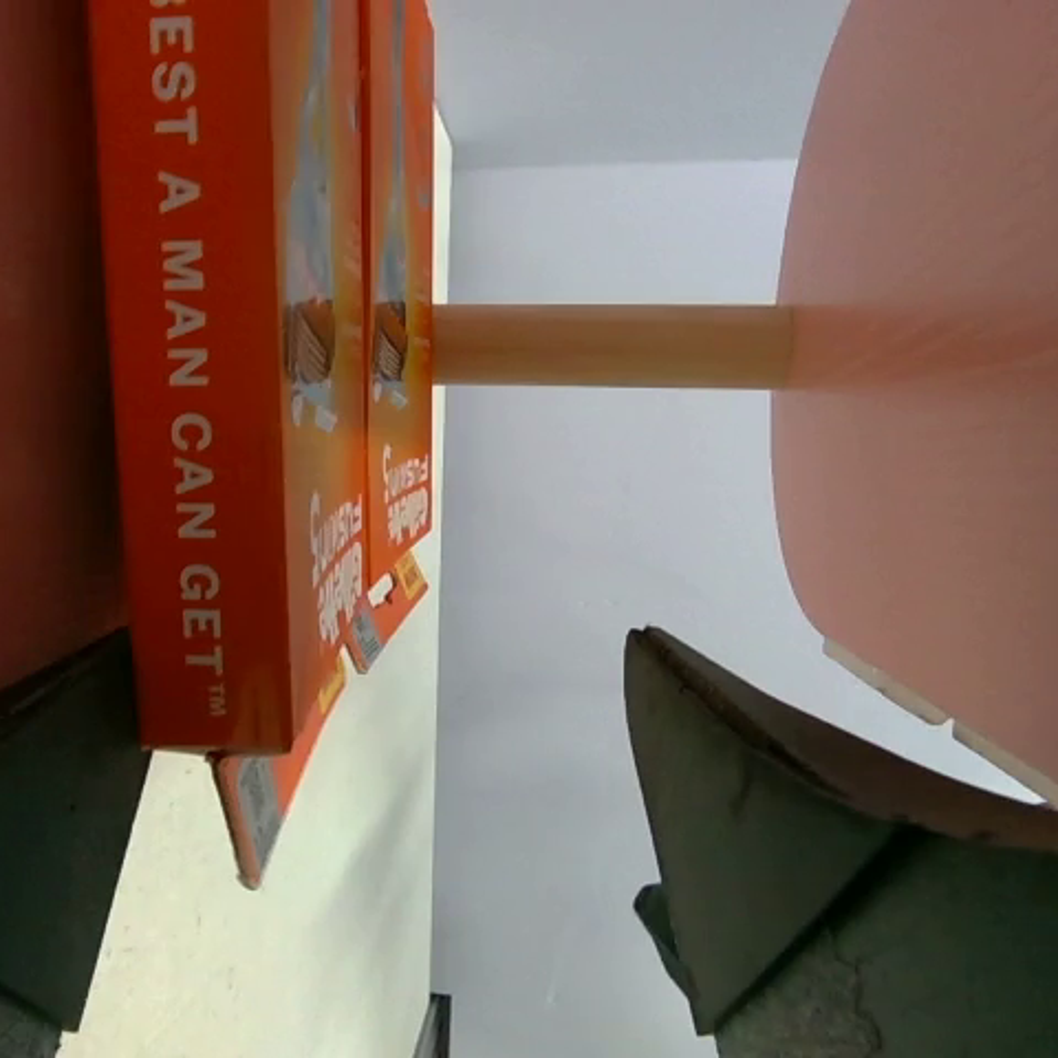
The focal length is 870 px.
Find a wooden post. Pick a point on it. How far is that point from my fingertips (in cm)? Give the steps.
Where the fingertips would meet: pixel (398, 638), depth ≈ 14.9 cm
Wooden post: pixel (675, 347), depth ≈ 29.6 cm
Forward = object depth − fingertip depth = 29.6 − 14.9 = 14.7 cm
Right of the fingertips ≈ 9.0 cm
Down from the fingertips ≈ -8.3 cm
Total distance = √(forward² + right² + down²) = √(14.7² + 9.0² + (-8.3)²) = 19.1 cm
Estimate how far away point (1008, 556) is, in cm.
14.6
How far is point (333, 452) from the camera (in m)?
0.163
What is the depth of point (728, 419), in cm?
69.8
